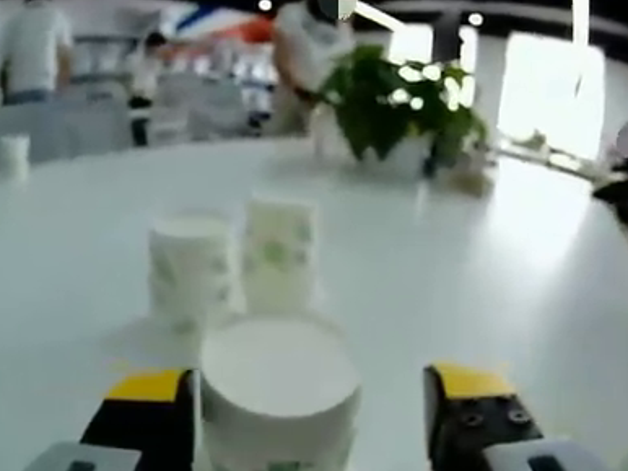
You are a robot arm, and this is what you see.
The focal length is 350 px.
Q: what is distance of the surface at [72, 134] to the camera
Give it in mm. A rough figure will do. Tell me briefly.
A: Approximately 755 mm.
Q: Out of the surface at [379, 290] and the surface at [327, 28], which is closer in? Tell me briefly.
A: The surface at [379, 290] is nearer the lens.
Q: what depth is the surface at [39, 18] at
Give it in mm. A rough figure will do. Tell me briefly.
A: Roughly 1261 mm from the viewpoint.
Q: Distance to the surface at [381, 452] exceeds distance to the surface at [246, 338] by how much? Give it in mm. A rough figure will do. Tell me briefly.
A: About 40 mm further away.
